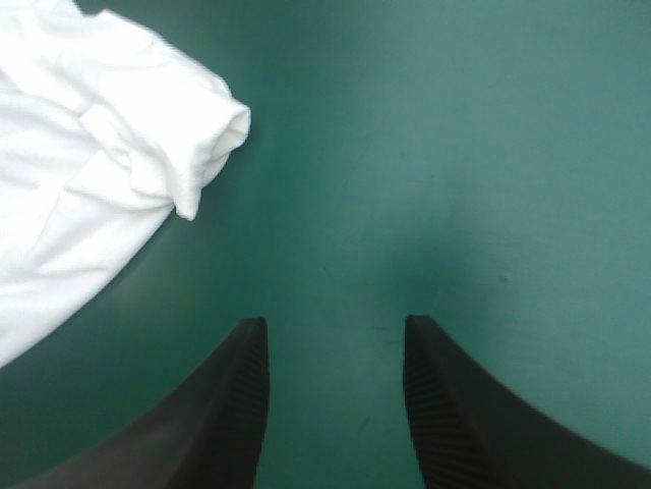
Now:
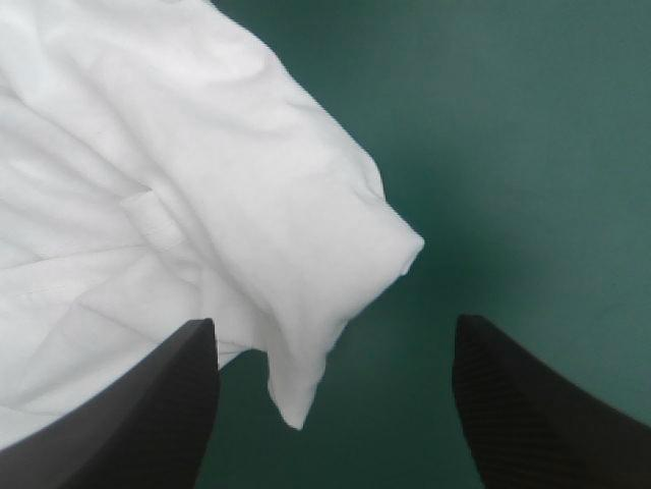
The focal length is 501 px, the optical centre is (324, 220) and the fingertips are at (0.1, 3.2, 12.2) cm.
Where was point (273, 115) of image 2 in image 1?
[154, 59]
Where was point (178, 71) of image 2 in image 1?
[102, 51]
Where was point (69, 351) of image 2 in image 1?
[61, 223]
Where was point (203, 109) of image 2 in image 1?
[117, 64]
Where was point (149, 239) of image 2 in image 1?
[96, 139]
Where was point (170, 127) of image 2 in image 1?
[98, 74]
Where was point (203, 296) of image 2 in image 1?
[133, 171]
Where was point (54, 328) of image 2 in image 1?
[51, 211]
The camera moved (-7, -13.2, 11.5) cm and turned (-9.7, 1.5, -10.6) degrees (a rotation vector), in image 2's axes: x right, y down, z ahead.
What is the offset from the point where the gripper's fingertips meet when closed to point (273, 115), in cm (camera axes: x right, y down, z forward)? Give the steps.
In image 1: (154, 59)
Lens distortion: small
Without the rotation = (154, 59) rotated by (9.7, -1.5, 10.6) degrees = (169, -76)
Parallax in y = -76 - 115 = -191 px
Pixels from centre = -76 - 220 = -296 px
Depth = (focal length * move down - pixels from centre * move ahead) / parallax = (501 * (-13.2) - (-296) * 11.5) / (-191) = (-6613.2 - (-3404)) / (-191) = -3209.2 / (-191) = 16.8 cm
Right of the camera = (x - centre x) * depth / focal length = (273 - 324) * 16.8 / 501 = -1.7 cm
Down from the camera = (y - centre y) * depth / focal length = (115 - 220) * 16.8 / 501 = -3.5 cm
Offset = (right, down, depth) - fingertips = (-1.7, -3.5, 16.8) - (0.1, 3.2, 12.2) = (-1.8, -6.7, 4.6) cm
Between the fingers? no
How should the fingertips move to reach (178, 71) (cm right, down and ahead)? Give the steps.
In image 1: (102, 51)
Lens distortion: small
Without the rotation = (102, 51) rotated by (9.7, -1.5, 10.6) degrees = (113, -97)
Parallax in y = -97 - 71 = -168 px
Pixels from centre = -97 - 220 = -317 px
Depth = (focal length * move down - pixels from centre * move ahead) / parallax = (501 * (-13.2) - (-317) * 11.5) / (-168) = (-6613.2 - (-3645.5)) / (-168) = -2967.7 / (-168) = 17.7 cm
Right of the camera = (x - centre x) * depth / focal length = (178 - 324) * 17.7 / 501 = -5.2 cm
Down from the camera = (y - centre y) * depth / focal length = (71 - 220) * 17.7 / 501 = -5.3 cm
Offset = (right, down, depth) - fingertips = (-5.2, -5.3, 17.7) - (0.1, 3.2, 12.2) = (-5.3, -8.5, 5.5) cm
Between the fingers? no
